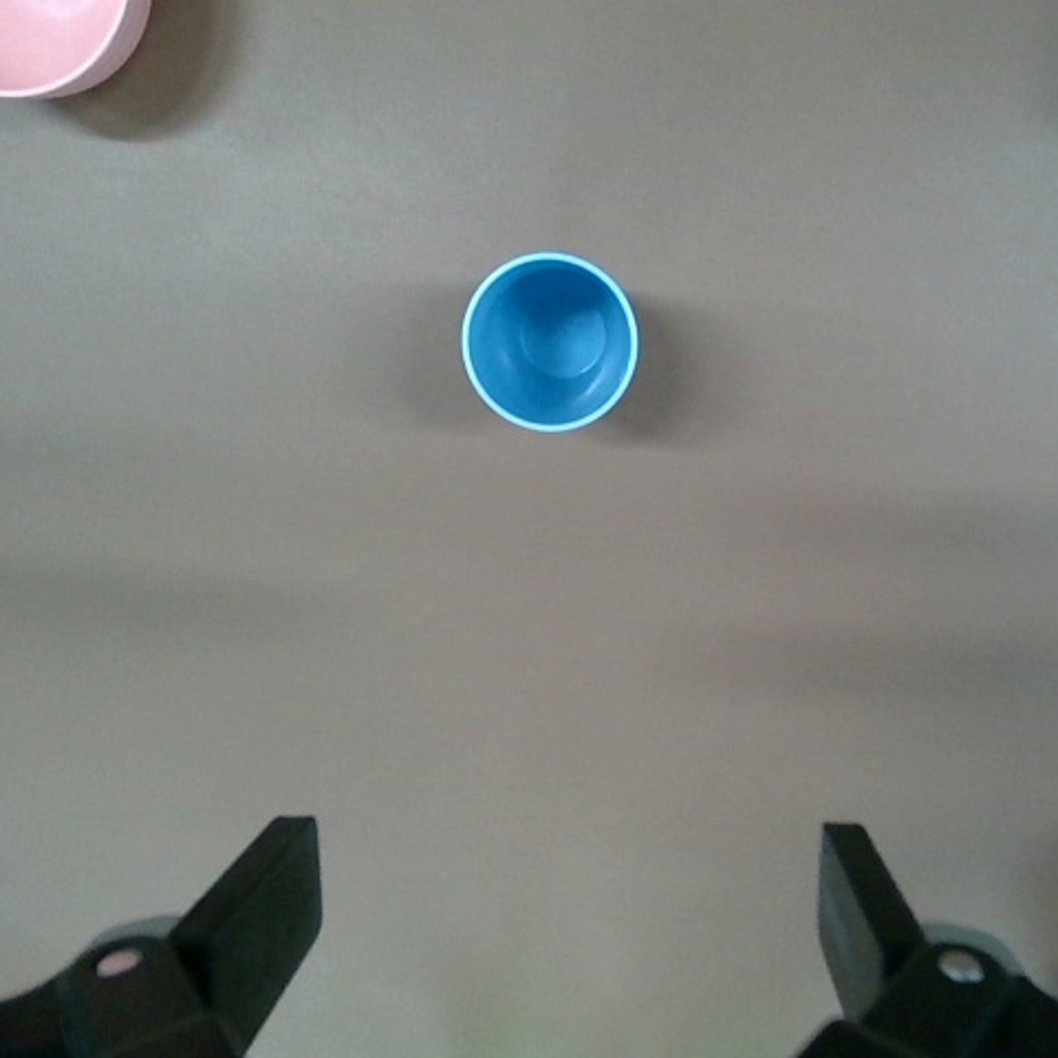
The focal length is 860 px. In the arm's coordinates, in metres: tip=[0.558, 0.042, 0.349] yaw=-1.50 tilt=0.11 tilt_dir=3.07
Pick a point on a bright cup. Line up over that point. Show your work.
Bright cup: pixel (547, 329)
Spot straight below the gripper: (619, 496)
Error right in the image ≈ -0.039 m
Error up in the image ≈ 0.098 m
Image right, in the arm's axes = (cos(yaw), sin(yaw)) = (cos(-1.50), sin(-1.50)) = (0.071, -0.997)
Image up, in the arm's axes = (-sin(yaw), cos(yaw)) = (0.997, 0.071)
Move = error right × image right + error up × image up = -0.039 × (0.071, -0.997) + 0.098 × (0.997, 0.071) = (0.095, 0.046) m
Target = tip + move = (0.558, 0.042) + (0.095, 0.046) = (0.653, 0.088) m
Distance to move = √(0.095² + 0.046²) = 0.106 m
Lined up before the move (within 0.02 m)? 0.106 ≥ 0.02, so no
